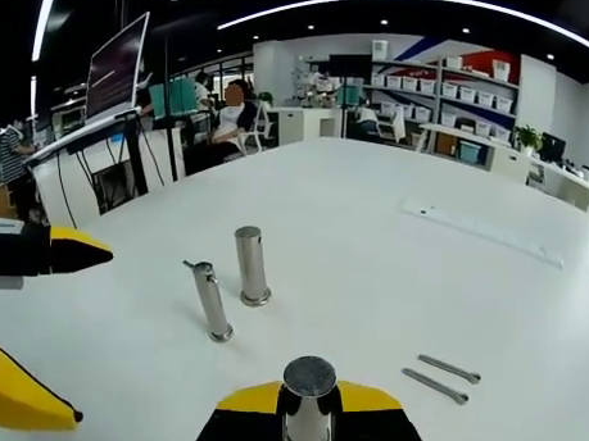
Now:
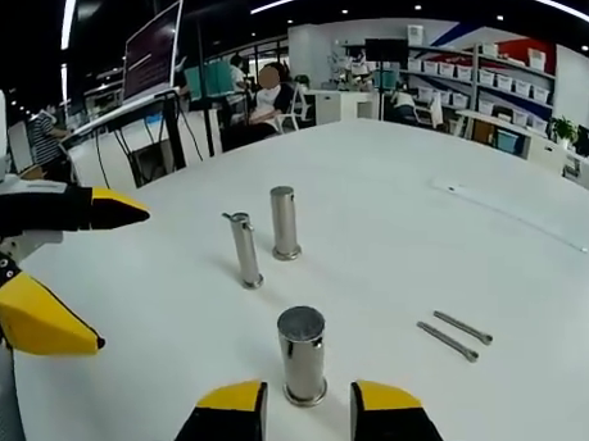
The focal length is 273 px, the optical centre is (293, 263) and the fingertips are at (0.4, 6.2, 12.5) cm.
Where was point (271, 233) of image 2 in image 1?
[238, 278]
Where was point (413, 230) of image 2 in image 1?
[388, 262]
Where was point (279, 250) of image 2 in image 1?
[247, 295]
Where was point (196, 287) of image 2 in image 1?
[162, 340]
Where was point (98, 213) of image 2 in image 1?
[58, 255]
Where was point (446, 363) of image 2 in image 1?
[436, 407]
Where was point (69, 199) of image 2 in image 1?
[27, 240]
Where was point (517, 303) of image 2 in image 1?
[501, 333]
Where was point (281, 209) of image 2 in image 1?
[248, 253]
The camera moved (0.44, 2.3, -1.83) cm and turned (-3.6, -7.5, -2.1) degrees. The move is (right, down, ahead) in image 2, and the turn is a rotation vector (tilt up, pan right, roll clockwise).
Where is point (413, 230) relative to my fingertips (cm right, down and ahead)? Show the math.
In image 1: (388, 262)
Lens distortion: too large to triangulate
Depth by eye ~ 28.1 cm
Right of the camera ~ 13.3 cm
Down from the camera ~ -3.7 cm
Offset = (right, down, depth) - fingertips = (13.3, -3.7, 28.1) - (0.4, 6.2, 12.5) = (12.9, -9.9, 15.6) cm
Would closing now pinch that exact spot? no
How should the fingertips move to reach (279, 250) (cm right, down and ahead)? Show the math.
In image 1: (247, 295)
Lens distortion: small
Without the rotation = (247, 295) rotated by (3.6, 7.5, 2.1) degrees = (283, 276)
Parallax in y = 276 - 250 = 26 px
Pixels from centre = 276 - 263 = 13 px
Depth = (focal length * move down - pixels from centre * move ahead) / parallax = (273 * 2.3 - 13 * (-1.83)) / 26 = (627.9 - (-23.79)) / 26 = 651.69 / 26 = 25.1 cm
Right of the camera = (x - centre x) * depth / focal length = (279 - 293) * 25.1 / 273 = -1.3 cm
Down from the camera = (y - centre y) * depth / focal length = (250 - 263) * 25.1 / 273 = -1.2 cm
Offset = (right, down, depth) - fingertips = (-1.3, -1.2, 25.1) - (0.4, 6.2, 12.5) = (-1.7, -7.4, 12.6) cm
Would closing now pinch that exact spot? no
